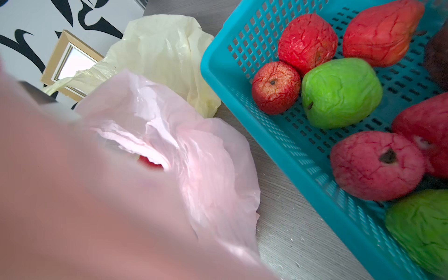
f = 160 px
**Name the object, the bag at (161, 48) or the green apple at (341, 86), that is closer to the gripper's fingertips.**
green apple

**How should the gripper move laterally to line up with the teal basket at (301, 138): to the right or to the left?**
right

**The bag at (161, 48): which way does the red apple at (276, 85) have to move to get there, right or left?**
left

